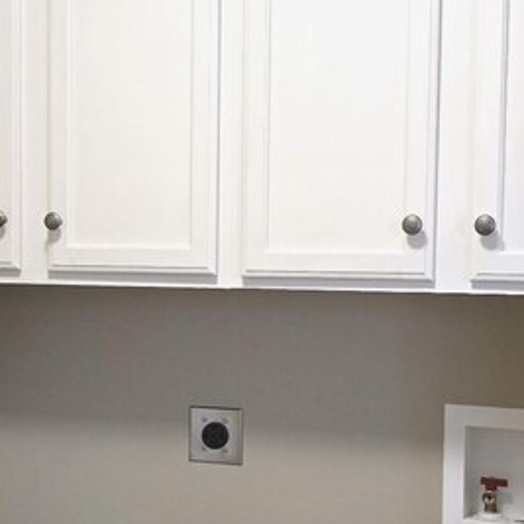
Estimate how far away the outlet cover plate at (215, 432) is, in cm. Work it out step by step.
Edge pixels: (215, 407), (215, 464)
Real span ≈ 12.0 cm
Apparent span = 464 - 407 = 57 px
Focal length ≈ 1110 px
Distance = focal length · real span / apparent span = 1110 · 12.0 / 57 = 233.7 cm
